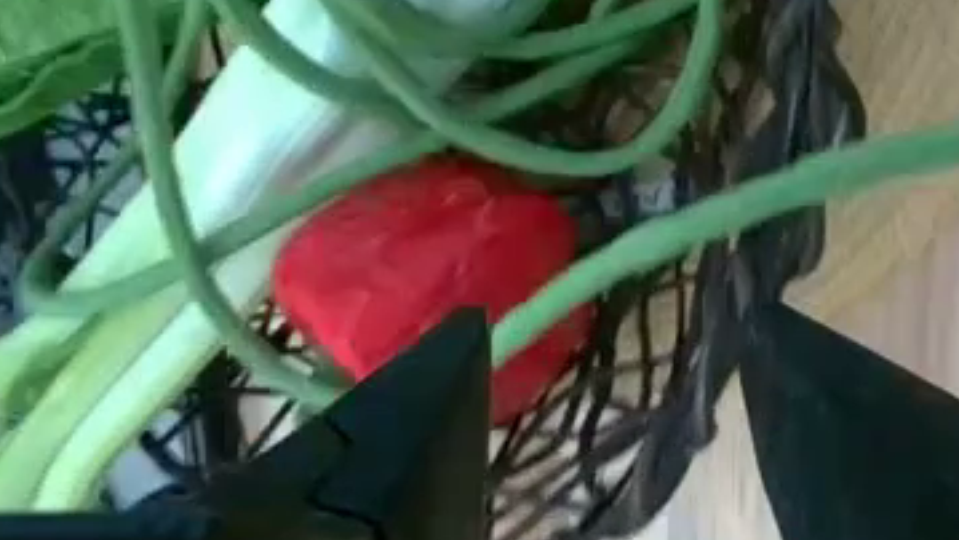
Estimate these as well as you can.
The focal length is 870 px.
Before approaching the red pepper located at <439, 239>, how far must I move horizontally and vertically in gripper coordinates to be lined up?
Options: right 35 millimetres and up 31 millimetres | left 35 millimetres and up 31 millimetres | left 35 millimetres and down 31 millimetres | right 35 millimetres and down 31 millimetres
left 35 millimetres and down 31 millimetres

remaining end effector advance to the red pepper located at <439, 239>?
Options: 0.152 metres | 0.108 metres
0.108 metres

